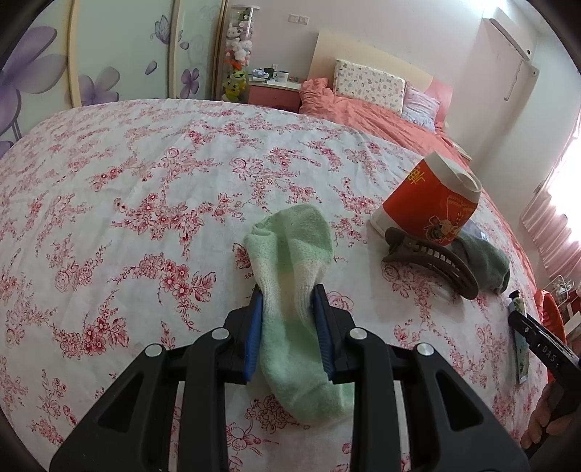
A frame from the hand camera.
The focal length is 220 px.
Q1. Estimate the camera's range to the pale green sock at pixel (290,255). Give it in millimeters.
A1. 133 millimeters

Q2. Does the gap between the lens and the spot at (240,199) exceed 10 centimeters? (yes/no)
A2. yes

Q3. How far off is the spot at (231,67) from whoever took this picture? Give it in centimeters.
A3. 153.9 centimeters

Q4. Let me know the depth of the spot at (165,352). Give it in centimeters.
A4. 6.2 centimeters

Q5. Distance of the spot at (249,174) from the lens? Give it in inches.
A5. 8.0 inches

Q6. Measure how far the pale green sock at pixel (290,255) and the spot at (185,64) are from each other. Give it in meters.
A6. 1.734 meters

